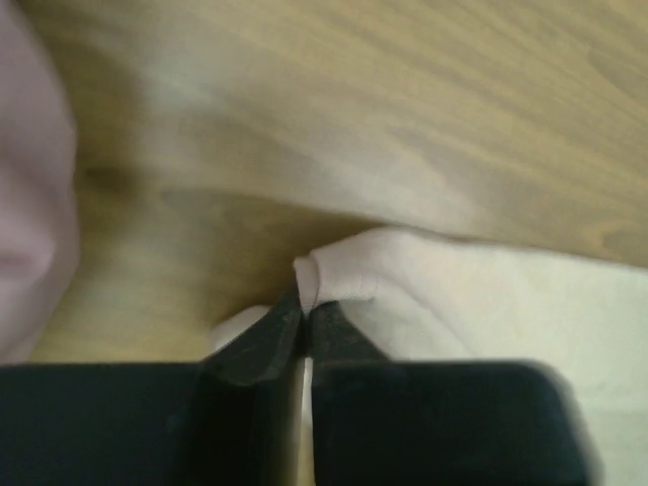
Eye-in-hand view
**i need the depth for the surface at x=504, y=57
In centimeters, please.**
Somewhere near 23.1 cm.

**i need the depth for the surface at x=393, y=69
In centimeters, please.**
Somewhere near 21.7 cm.

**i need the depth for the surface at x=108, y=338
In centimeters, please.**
Somewhere near 21.7 cm.

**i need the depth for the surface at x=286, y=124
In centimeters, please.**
Somewhere near 21.1 cm.

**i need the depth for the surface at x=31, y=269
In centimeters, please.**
Somewhere near 9.2 cm.

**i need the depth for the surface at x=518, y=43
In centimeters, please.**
Somewhere near 23.1 cm.

